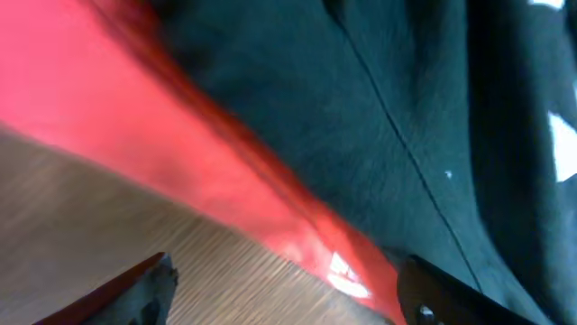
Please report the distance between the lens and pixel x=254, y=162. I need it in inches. 4.8 in
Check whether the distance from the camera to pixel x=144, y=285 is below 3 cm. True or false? False
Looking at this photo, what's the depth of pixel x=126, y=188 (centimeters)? 11.3 cm
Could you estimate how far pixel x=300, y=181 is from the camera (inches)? 5.1 in
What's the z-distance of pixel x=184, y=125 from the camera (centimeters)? 11.3 cm
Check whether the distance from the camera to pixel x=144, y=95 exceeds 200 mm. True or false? False
